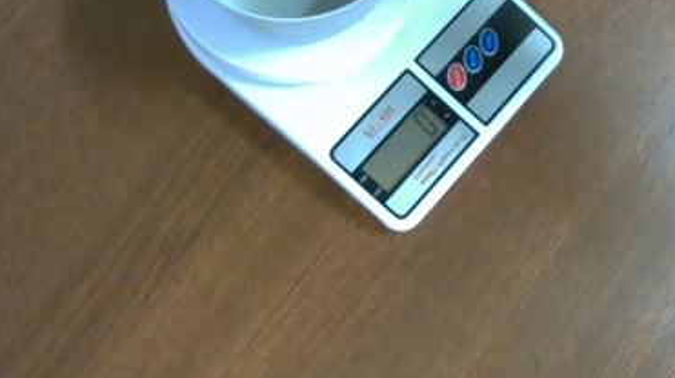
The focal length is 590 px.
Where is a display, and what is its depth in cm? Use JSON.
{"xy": [423, 129], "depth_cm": 33.3}
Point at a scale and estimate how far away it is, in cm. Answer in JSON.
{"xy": [390, 95], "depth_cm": 33.1}
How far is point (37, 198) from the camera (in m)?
0.336
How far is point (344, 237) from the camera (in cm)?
34.0
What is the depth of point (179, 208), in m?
0.338
